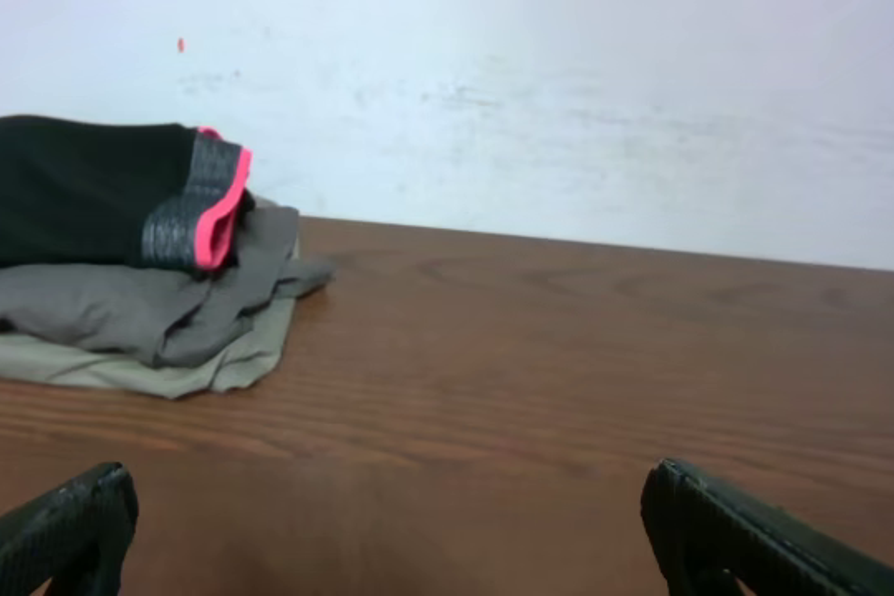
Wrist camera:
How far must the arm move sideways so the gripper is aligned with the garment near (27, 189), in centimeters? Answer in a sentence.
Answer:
I need to move sideways to line up with the garment near (27, 189), and the move is 25.7 cm to the left.
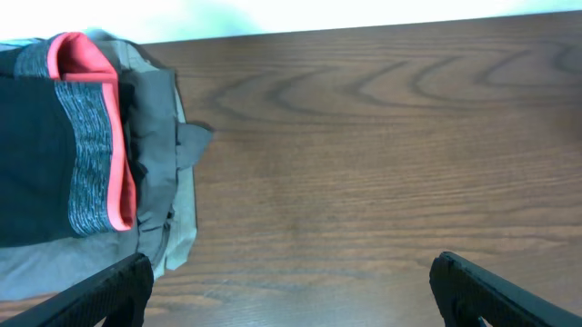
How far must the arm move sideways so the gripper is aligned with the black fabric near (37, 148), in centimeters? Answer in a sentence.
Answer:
I need to move sideways to line up with the black fabric near (37, 148), and the move is 23.8 cm to the left.
